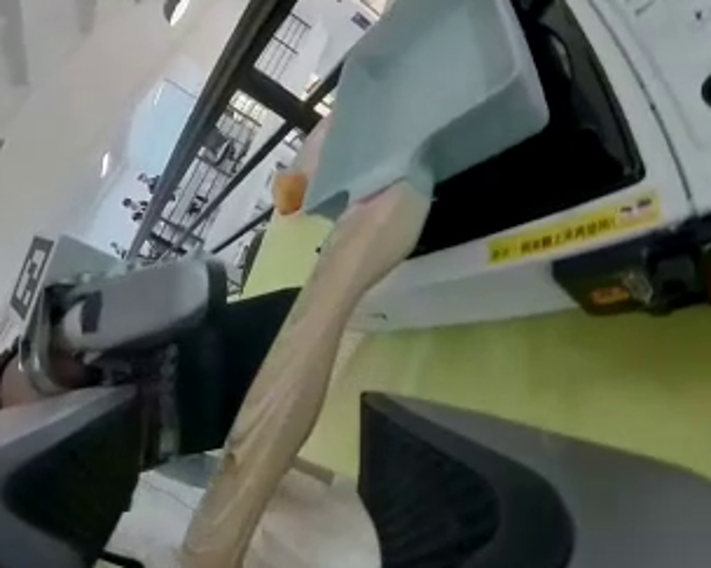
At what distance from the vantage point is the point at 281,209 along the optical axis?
59.6 cm

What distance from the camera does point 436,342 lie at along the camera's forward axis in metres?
0.284

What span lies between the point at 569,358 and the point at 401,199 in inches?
5.49

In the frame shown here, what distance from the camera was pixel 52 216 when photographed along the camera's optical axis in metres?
3.442

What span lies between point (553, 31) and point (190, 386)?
1.038ft

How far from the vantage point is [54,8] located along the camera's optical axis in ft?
8.132

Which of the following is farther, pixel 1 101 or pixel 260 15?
pixel 1 101

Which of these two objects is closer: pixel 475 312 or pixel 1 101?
pixel 475 312

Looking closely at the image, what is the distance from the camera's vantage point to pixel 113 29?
3782 millimetres

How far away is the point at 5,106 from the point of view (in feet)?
9.080

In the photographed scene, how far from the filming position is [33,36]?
95.95 inches

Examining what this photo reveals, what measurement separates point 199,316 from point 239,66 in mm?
752

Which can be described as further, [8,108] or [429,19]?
[8,108]

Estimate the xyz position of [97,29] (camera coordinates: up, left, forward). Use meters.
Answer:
(3.955, 3.832, 3.595)

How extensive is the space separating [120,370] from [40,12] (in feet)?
17.022

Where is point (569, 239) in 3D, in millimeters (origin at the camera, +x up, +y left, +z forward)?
(17, -96, 155)

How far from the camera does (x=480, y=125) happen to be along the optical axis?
0.489 ft
